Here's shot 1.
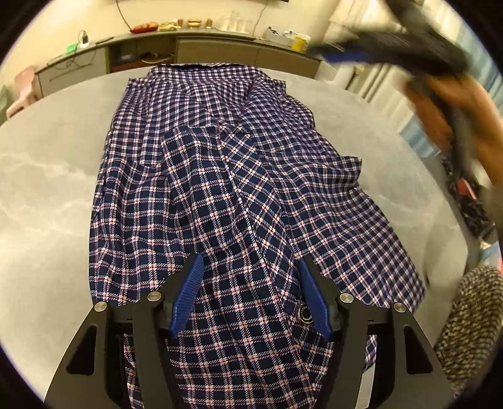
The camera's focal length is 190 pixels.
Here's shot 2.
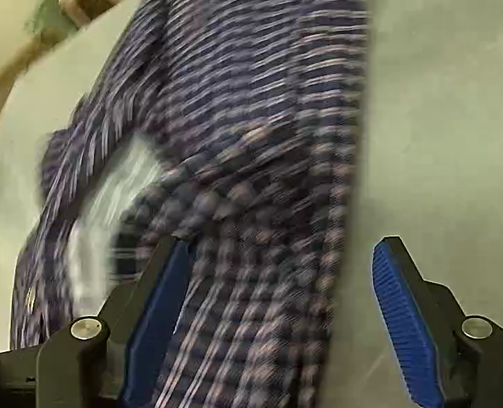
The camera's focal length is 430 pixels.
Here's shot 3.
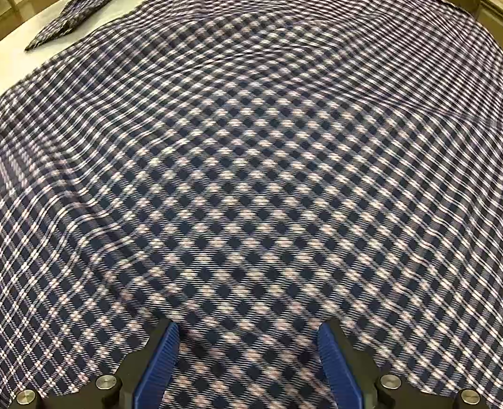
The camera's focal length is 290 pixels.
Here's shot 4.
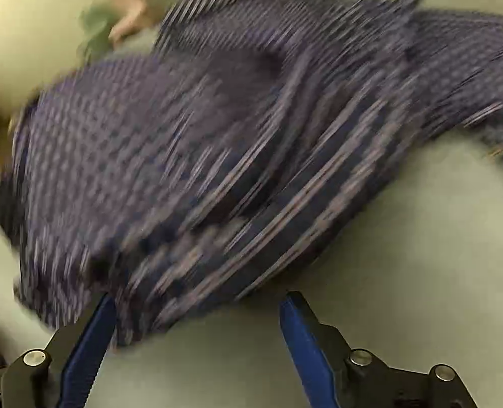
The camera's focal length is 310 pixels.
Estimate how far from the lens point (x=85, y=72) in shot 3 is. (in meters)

0.18 m

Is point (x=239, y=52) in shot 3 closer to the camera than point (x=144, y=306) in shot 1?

Nope

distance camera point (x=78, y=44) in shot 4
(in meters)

2.32 m

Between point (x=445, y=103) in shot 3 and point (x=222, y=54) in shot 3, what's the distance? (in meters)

0.16 m

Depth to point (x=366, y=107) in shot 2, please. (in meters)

0.25 m

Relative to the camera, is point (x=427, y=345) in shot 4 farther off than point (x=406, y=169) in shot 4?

Nope

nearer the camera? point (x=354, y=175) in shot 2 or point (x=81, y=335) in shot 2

Point (x=81, y=335) in shot 2

